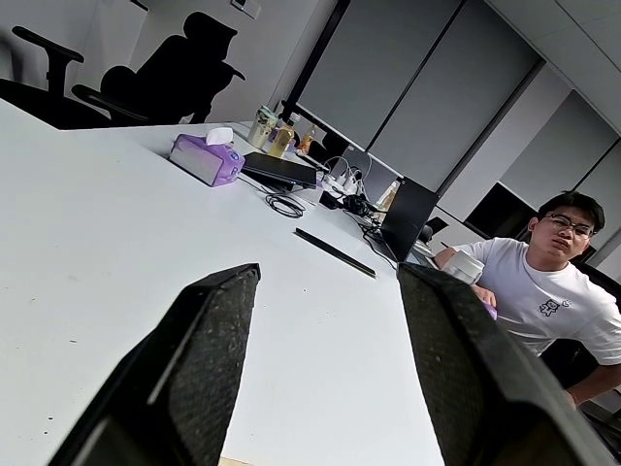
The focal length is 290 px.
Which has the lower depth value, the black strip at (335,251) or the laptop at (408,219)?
black strip
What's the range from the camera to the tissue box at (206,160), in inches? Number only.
20.8
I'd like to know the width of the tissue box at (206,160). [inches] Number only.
3.6
